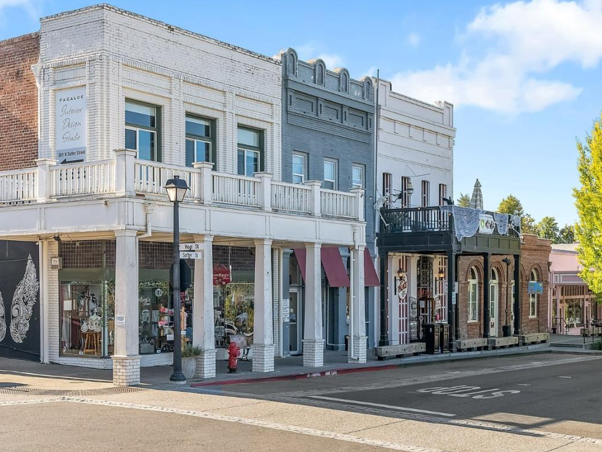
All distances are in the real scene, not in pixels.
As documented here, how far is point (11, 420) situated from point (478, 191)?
25.6m

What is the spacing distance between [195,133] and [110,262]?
466cm

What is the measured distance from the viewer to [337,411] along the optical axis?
49.1 ft

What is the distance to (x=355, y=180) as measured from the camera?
30471 mm

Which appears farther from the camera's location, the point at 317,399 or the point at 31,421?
the point at 317,399

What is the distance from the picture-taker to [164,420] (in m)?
13.4

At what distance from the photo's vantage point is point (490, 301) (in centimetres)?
3824

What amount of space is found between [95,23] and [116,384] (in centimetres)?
904

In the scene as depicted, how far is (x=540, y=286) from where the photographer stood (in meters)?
41.4

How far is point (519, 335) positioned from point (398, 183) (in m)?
7.88

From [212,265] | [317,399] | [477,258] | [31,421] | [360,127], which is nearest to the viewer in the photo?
[31,421]

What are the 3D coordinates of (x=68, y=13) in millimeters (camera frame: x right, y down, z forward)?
(-5874, -5379, 21329)

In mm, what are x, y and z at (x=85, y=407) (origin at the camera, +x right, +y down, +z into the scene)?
(-3715, 3134, 14601)

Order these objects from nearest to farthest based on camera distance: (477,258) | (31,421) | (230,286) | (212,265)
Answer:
(31,421) → (212,265) → (230,286) → (477,258)

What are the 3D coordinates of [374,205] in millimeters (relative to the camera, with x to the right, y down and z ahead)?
(2694, -739, 30951)

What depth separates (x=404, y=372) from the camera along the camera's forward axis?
23.4 metres

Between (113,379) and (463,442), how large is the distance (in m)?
8.93

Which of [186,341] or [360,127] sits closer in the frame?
[186,341]

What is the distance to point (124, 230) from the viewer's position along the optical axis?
17.8 meters

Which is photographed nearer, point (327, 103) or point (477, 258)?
point (327, 103)

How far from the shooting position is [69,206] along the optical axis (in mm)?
18480

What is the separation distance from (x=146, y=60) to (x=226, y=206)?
4.69 meters

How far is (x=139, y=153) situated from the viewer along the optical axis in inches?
866
